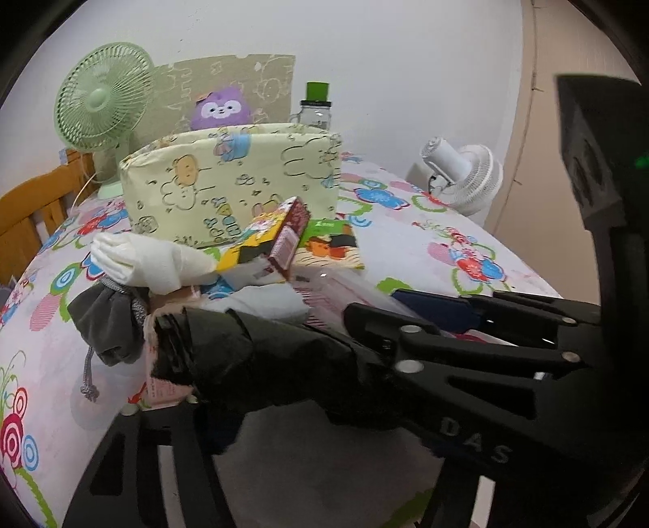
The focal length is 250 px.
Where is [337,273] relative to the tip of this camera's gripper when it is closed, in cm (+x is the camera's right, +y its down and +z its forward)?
(0.6, -4.1, 2.2)

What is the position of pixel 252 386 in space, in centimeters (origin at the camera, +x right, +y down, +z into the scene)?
(-2.4, 3.3, 7.2)

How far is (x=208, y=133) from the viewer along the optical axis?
0.834 feet

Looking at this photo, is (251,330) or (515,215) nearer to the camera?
(251,330)

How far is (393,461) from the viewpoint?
0.307ft

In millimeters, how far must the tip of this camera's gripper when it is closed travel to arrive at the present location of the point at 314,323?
27

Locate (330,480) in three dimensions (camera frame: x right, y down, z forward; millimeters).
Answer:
(2, 87, 86)

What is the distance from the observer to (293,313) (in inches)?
5.45

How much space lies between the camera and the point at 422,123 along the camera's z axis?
0.699m

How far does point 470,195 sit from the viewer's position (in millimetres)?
630

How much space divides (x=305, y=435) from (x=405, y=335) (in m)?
0.069

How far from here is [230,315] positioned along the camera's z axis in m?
0.080

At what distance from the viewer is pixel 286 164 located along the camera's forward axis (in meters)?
0.190

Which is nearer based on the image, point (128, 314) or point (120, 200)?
point (128, 314)

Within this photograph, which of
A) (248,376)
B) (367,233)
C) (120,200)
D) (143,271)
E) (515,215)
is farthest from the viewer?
(515,215)

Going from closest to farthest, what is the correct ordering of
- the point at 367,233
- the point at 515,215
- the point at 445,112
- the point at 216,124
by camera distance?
the point at 367,233 → the point at 216,124 → the point at 445,112 → the point at 515,215

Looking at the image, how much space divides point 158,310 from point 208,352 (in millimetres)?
86

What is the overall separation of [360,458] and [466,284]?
0.579ft

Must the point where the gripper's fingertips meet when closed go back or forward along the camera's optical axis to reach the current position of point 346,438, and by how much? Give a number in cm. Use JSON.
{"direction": "back", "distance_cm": 2.8}

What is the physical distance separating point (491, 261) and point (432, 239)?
78mm

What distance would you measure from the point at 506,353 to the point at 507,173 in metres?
1.303

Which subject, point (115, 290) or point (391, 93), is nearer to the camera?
point (115, 290)

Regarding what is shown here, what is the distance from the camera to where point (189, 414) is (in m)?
0.065

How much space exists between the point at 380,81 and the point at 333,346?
0.810 m

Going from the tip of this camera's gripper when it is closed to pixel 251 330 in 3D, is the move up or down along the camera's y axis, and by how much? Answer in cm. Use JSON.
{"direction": "up", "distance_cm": 2.0}

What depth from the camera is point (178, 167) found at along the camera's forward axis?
15.2 cm

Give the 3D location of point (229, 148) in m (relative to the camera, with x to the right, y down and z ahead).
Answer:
(-0.076, -0.105, 0.162)
